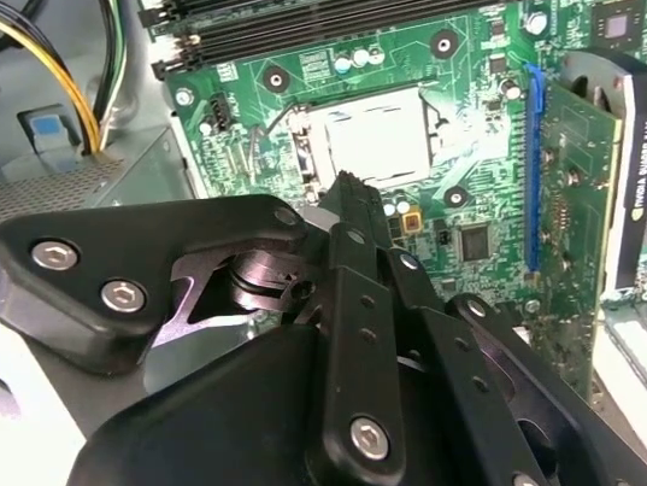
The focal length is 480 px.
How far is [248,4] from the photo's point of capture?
0.634 ft

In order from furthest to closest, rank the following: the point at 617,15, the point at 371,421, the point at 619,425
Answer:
the point at 619,425 → the point at 617,15 → the point at 371,421

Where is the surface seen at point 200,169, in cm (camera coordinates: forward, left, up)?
(23.9, 6.2, 3.7)

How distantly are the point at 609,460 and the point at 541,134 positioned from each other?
0.160 m

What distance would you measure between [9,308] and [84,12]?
0.191 meters

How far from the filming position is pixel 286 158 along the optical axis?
0.769ft

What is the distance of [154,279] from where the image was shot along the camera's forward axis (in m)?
0.079

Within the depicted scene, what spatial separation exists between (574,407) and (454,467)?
0.127 ft

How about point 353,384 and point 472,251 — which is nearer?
point 353,384

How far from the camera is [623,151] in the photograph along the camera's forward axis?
0.154 m

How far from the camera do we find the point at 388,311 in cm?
9.4

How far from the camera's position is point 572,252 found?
0.654ft

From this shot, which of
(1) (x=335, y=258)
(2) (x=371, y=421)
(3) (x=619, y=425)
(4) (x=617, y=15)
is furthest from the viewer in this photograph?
(3) (x=619, y=425)

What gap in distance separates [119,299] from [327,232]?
6.6 centimetres

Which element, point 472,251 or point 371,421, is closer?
point 371,421

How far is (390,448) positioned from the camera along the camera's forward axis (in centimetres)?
6.4

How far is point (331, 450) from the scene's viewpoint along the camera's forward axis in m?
0.060

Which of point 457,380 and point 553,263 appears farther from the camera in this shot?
point 553,263

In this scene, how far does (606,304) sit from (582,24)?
15.9cm

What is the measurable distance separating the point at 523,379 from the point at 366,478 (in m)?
0.058

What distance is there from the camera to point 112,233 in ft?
0.272

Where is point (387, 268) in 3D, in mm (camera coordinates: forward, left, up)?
(123, -16, -6)

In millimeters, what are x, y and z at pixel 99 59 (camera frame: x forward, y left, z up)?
(219, 105, 86)
